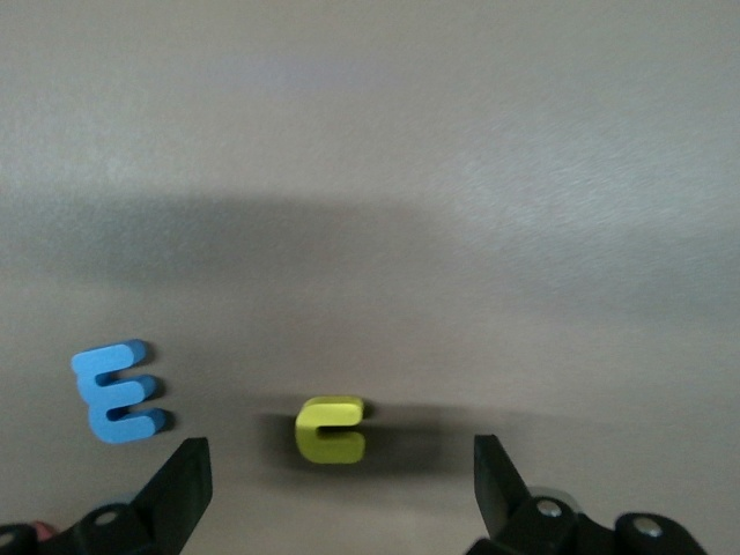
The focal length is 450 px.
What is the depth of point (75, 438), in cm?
17.3
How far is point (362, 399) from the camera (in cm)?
16.8
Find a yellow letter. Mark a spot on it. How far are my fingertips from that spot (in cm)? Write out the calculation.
Where the fingertips would meet: at (343, 442), depth ≈ 16.4 cm
Yellow letter: at (325, 448), depth ≈ 16.2 cm
Ahead = object depth - fingertip depth = 16.2 - 16.4 = -0.2 cm
Right of the fingertips ≈ -0.6 cm
Down from the fingertips ≈ 0.1 cm
Distance = √(ahead² + right² + down²) = √((-0.2)² + (-0.6)² + 0.1²) = 0.6 cm
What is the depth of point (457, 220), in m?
0.16
